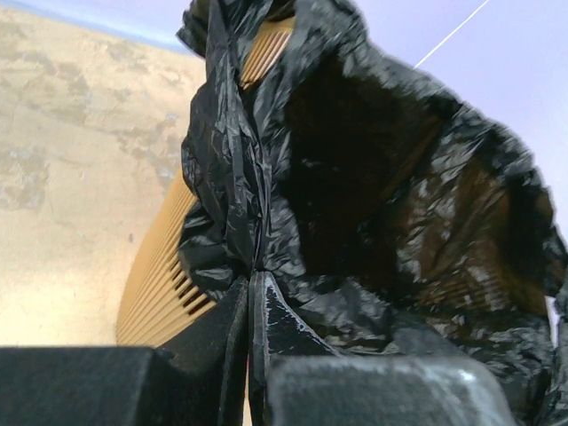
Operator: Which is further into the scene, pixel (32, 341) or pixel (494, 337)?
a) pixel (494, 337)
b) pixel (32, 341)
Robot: b)
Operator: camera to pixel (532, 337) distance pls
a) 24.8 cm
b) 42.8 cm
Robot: a)
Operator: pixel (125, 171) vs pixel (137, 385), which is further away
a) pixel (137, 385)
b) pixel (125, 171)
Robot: b)
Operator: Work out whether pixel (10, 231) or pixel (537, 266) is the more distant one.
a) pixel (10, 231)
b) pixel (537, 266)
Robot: a)
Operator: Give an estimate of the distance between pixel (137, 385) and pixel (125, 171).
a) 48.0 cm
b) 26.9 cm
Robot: a)
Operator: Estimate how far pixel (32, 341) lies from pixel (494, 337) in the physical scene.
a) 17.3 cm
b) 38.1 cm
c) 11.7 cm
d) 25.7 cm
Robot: b)
